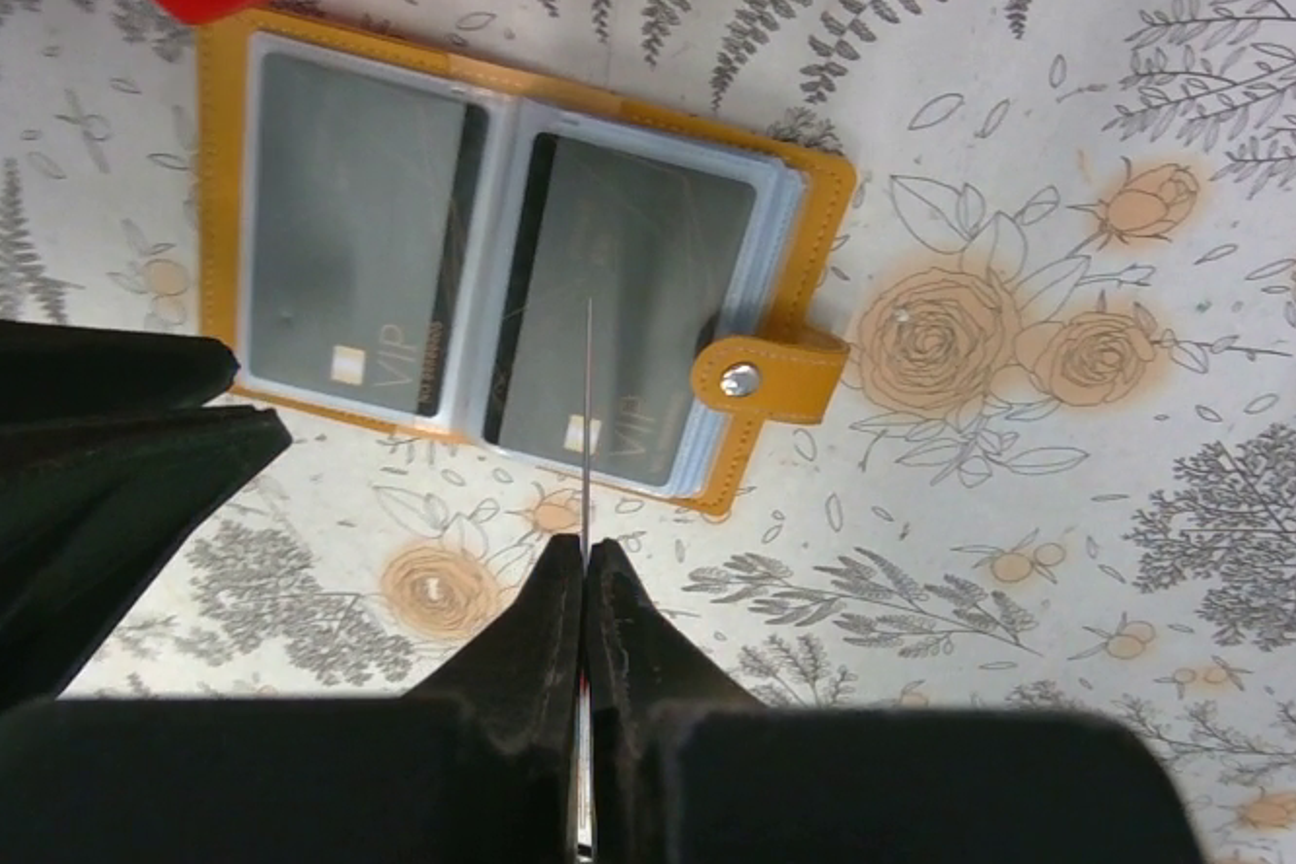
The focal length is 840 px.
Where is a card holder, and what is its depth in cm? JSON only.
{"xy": [448, 199], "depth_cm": 20.6}
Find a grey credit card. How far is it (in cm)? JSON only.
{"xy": [633, 220], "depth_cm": 20.2}
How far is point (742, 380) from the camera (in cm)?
20.8
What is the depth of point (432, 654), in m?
0.297
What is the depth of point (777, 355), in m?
0.205
